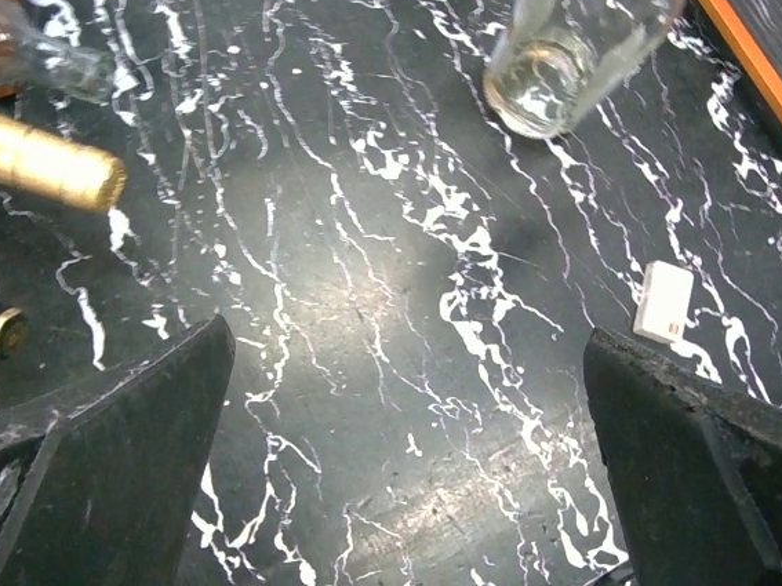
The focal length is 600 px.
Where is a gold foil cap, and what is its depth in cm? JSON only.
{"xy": [7, 152], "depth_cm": 26.1}
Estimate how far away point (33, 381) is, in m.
0.368
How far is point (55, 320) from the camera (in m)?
0.379
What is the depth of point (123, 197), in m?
0.403
